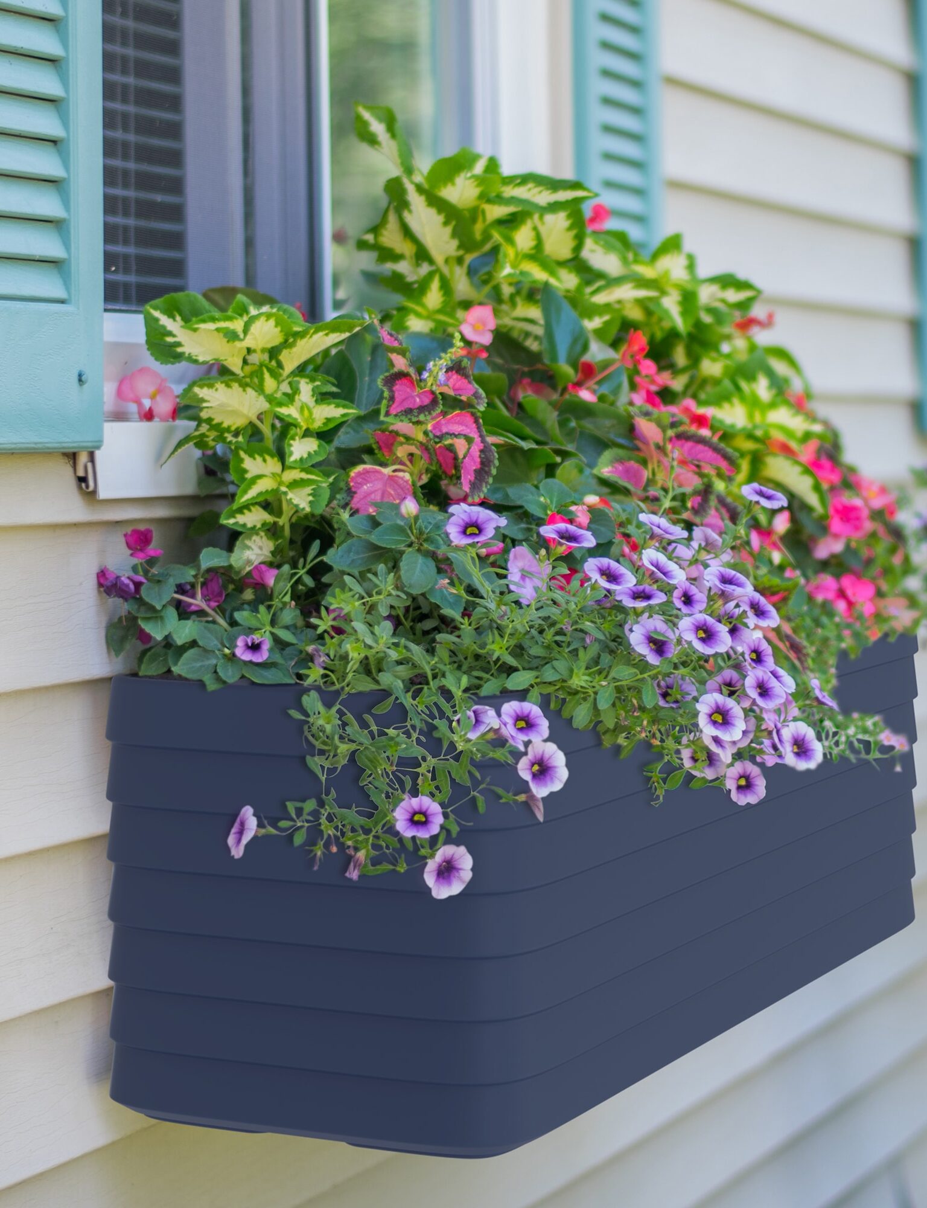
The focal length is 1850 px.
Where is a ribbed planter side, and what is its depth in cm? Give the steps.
Location: (483, 958)
Edges: (114, 964), (905, 885)
Span in the image = sqrt((905 - 114)^2 + (964 - 885)^2) = 795 px
Actual span: about 48.1 cm
Distance from the camera = focal length * actual span / span in the image = 1850 * 48.1 / 795 = 111.9 cm
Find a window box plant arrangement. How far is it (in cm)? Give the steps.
Location: (497, 688)
Edges: (367, 1138), (620, 239)
Span in the image = sqrt((620 - 367)^2 + (1138 - 239)^2) = 934 px
Actual span: about 59.1 cm
Distance from the camera = focal length * actual span / span in the image = 1850 * 59.1 / 934 = 117.1 cm
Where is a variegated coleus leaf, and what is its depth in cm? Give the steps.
Location: (463, 452)
Edges: (446, 415), (483, 494)
Span in the image = sqrt((483 - 446)^2 + (494 - 415)^2) = 87 px
Actual span: about 5.6 cm
Distance from the camera = focal length * actual span / span in the image = 1850 * 5.6 / 87 = 119.1 cm
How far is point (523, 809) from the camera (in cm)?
107.8
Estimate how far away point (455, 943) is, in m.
1.072
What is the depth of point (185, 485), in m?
1.250
